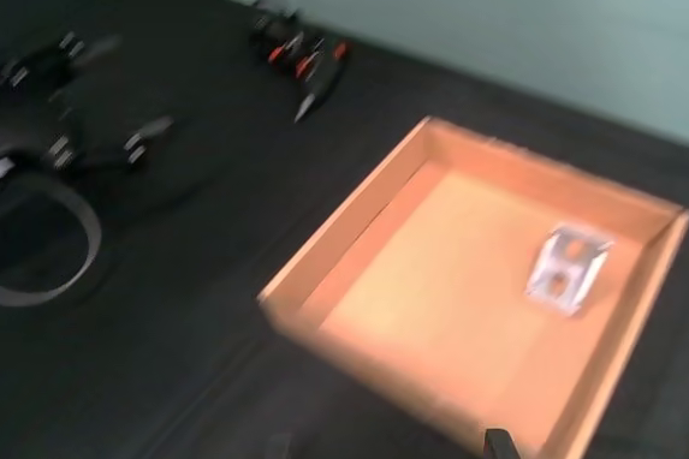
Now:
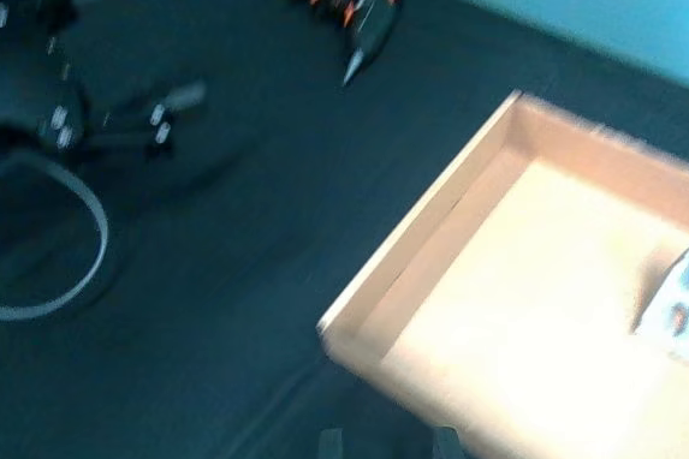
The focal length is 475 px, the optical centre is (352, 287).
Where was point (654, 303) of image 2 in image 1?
[534, 272]
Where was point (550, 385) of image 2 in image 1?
[454, 340]
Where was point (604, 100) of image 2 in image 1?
[508, 123]
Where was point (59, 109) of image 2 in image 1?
[61, 139]
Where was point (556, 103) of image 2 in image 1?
[469, 128]
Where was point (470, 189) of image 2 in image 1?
[396, 196]
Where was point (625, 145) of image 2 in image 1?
[512, 153]
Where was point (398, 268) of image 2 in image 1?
[333, 257]
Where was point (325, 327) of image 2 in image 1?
[262, 299]
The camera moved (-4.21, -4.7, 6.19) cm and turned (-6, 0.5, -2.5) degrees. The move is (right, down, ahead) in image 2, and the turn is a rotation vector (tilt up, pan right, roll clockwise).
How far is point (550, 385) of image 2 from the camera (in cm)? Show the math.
Match in image 1: (454, 340)
Lens distortion: small
Corrected for the turn = (454, 340) rotated by (6, -0.5, 2.5) degrees = (448, 294)
Shift in x = 448 − 550 = -102 px
Pixels from centre = 448 − 352 = 96 px
Depth = (focal length × move right − pixels from centre × move ahead) ÷ shift = (475 × (-4.21) − 96 × 6.19) ÷ (-102) = (-1999.75 − 594.24) ÷ (-102) = -2593.99 ÷ (-102) = 25.4 cm
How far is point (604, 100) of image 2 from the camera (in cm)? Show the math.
Match in image 1: (508, 123)
Lens distortion: small
Corrected for the turn = (508, 123) rotated by (6, -0.5, 2.5) degrees = (518, 73)
Shift in x = 518 − 604 = -86 px
Pixels from centre = 518 − 352 = 166 px
Depth = (focal length × move right − pixels from centre × move ahead) ÷ shift = (475 × (-4.21) − 166 × 6.19) ÷ (-86) = (-1999.75 − 1027.54) ÷ (-86) = -3027.29 ÷ (-86) = 35.2 cm
